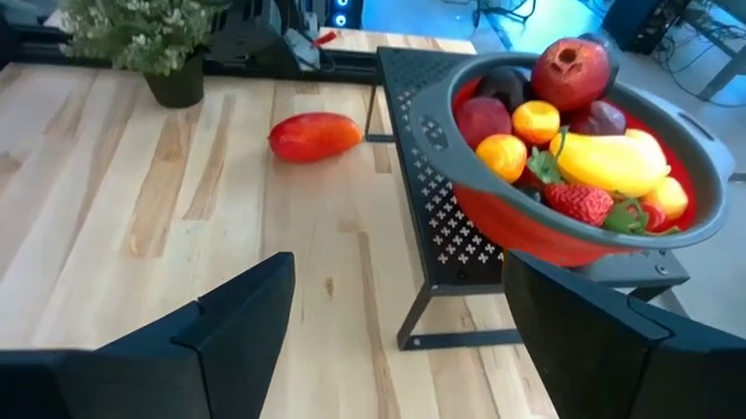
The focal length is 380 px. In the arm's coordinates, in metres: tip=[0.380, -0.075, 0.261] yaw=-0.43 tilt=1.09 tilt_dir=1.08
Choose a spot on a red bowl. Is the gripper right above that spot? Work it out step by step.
Red bowl: pixel (548, 238)
Going straight down, the gripper lands: below the picture
Error right in the picture ≈ 0.106 m
Error up in the picture ≈ 0.078 m
Picture right, in the arm's axes = (cos(yaw), sin(yaw)) = (cos(-0.43), sin(-0.43)) = (0.909, -0.417)
Picture up, in the arm's axes = (-sin(yaw), cos(yaw)) = (0.417, 0.909)
Move = error right × picture right + error up × picture up = 0.106 × (0.909, -0.417) + 0.078 × (0.417, 0.909) = (0.129, 0.027) m
Target = tip + move = (0.380, -0.075) + (0.129, 0.027) = (0.509, -0.048) m
Distance to move = √(0.129² + 0.027²) = 0.132 m
Lined up (within 0.02 m)? 0.132 ≥ 0.02, so no
